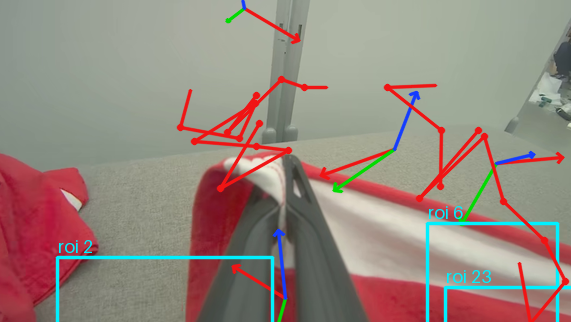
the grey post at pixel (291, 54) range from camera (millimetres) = 632
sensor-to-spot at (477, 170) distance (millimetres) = 407
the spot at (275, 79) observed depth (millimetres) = 645
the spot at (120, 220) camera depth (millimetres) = 246
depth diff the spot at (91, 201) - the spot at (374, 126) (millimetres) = -589
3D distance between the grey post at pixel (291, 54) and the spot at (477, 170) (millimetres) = 443
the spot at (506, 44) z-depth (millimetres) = 832
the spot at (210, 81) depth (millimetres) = 582
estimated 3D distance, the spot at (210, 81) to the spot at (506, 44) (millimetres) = 913
